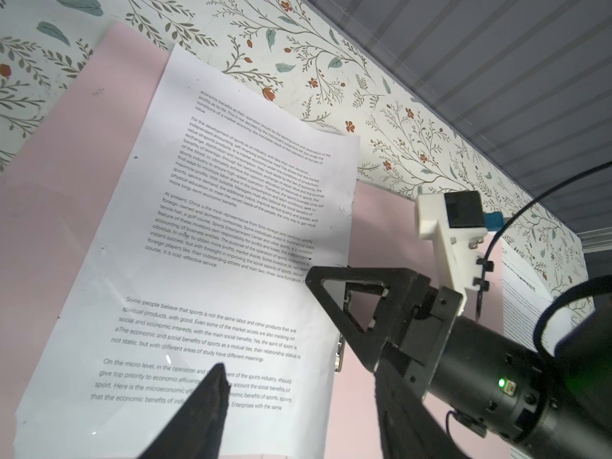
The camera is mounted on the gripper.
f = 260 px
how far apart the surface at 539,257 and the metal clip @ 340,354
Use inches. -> Around 20.5 inches
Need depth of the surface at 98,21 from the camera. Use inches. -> Around 8.8 inches
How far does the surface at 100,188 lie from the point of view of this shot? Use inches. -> Around 7.6 inches
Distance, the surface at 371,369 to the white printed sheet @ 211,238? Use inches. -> Around 6.2 inches
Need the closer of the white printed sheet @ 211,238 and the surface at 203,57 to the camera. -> The white printed sheet @ 211,238
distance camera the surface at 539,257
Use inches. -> Around 20.8 inches
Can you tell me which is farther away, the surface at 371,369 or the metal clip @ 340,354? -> The metal clip @ 340,354
